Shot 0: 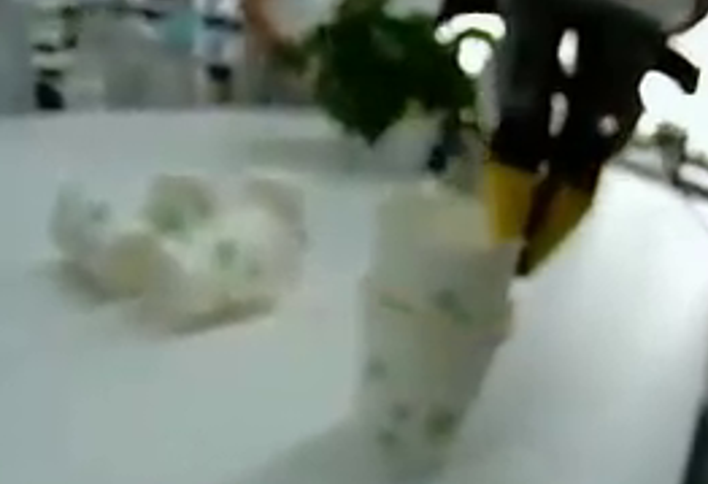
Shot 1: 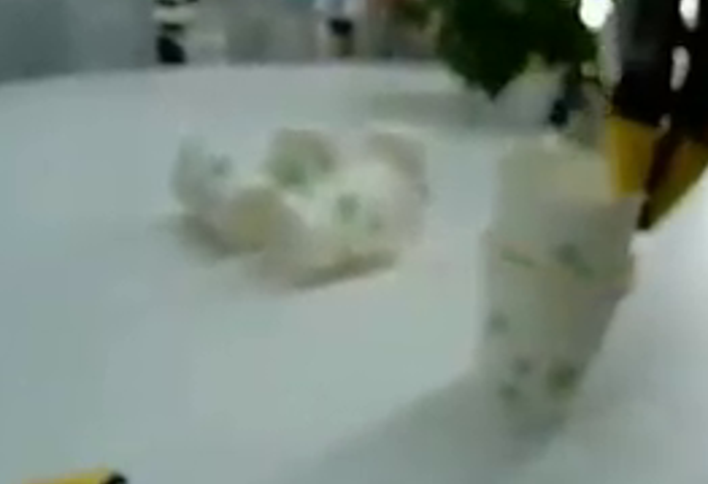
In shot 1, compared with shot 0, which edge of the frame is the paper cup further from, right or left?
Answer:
left
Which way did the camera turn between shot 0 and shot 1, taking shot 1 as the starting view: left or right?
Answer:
right
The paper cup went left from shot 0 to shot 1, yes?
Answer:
no
